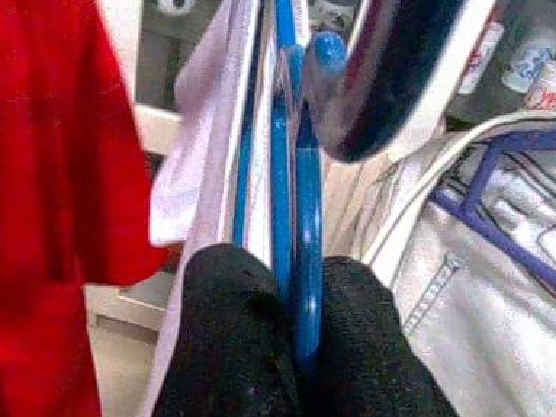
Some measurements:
Looking at this photo, is the spot at pixel (42, 15) farther from the camera than the spot at pixel (222, 372)? Answer yes or no.

yes

Next: the spot at pixel (352, 150) or the spot at pixel (113, 201), which is closer to the camera?

the spot at pixel (352, 150)

How far into the scene is the spot at pixel (523, 153), counting from the camera (centimetres)?

24.5 centimeters

Which is farther from the spot the photo was taken from, the spot at pixel (25, 157) or the spot at pixel (517, 337)?

the spot at pixel (25, 157)

